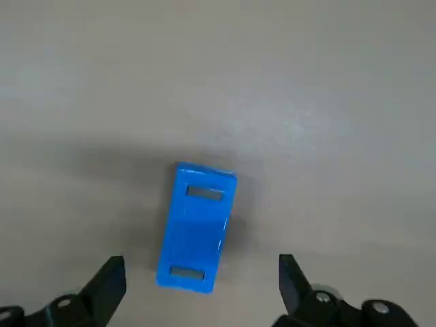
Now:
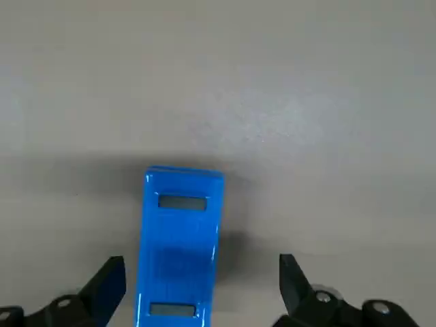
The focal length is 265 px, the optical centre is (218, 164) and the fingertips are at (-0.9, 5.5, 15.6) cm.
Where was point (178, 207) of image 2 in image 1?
[200, 196]
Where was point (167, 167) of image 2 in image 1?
[192, 164]
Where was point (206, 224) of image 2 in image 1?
[220, 212]
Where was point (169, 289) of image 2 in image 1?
[186, 259]
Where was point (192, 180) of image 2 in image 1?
[213, 178]
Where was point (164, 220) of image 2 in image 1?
[188, 206]
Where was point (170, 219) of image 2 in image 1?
[193, 205]
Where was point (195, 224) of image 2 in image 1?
[212, 211]
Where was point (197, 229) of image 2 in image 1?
[213, 215]
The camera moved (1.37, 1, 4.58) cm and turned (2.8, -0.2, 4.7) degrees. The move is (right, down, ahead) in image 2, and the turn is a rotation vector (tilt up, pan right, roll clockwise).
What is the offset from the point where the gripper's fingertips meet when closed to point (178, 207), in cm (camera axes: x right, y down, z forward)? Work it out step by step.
Match in image 1: (200, 196)
Lens distortion: small
With the camera's turn undone = (200, 196) rotated by (-2.8, 0.2, -4.7) degrees = (204, 211)
Shift in x = 204 - 178 = 26 px
Pixels from centre = 204 - 218 = -14 px
Depth = (focal length * move right - pixels from centre * move ahead) / shift = (265 * 1.37 - (-14) * 4.58) / 26 = (363.05 - (-64.12)) / 26 = 427.17 / 26 = 16.4 cm
Right of the camera = (x - centre x) * depth / focal length = (178 - 218) * 16.4 / 265 = -2.5 cm
Down from the camera = (y - centre y) * depth / focal length = (207 - 164) * 16.4 / 265 = 2.7 cm
From the fingertips = (right, down, depth) - fingertips = (-2.5, 2.7, 16.4) - (-0.9, 5.5, 15.6) = (-1.6, -2.8, 0.8) cm
Would closing now pinch that exact spot? no
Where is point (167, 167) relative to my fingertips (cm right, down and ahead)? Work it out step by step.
Match in image 1: (192, 164)
Lens distortion: small
With the camera's turn undone = (192, 164) rotated by (-2.8, 0.2, -4.7) degrees = (194, 179)
Shift in x = 194 - 167 = 27 px
Pixels from centre = 194 - 218 = -24 px
Depth = (focal length * move right - pixels from centre * move ahead) / shift = (265 * 1.37 - (-24) * 4.58) / 27 = (363.05 - (-109.92)) / 27 = 472.97 / 27 = 17.5 cm
Right of the camera = (x - centre x) * depth / focal length = (167 - 218) * 17.5 / 265 = -3.4 cm
Down from the camera = (y - centre y) * depth / focal length = (167 - 164) * 17.5 / 265 = 0.2 cm
From the fingertips = (right, down, depth) - fingertips = (-3.4, 0.2, 17.5) - (-0.9, 5.5, 15.6) = (-2.5, -5.3, 1.9) cm
Would closing now pinch that exact spot? no
